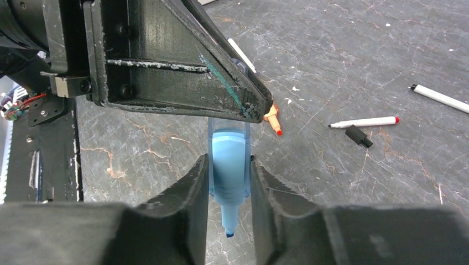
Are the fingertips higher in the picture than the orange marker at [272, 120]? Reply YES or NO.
NO.
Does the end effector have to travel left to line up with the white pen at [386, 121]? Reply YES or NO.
NO
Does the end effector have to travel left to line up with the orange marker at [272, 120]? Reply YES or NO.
NO
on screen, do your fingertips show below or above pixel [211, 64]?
In the picture, the fingertips are below pixel [211, 64].
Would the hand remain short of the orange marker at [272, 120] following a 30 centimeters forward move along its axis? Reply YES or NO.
NO
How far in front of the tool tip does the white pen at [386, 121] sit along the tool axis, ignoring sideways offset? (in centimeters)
Around 12.3 centimeters to go.
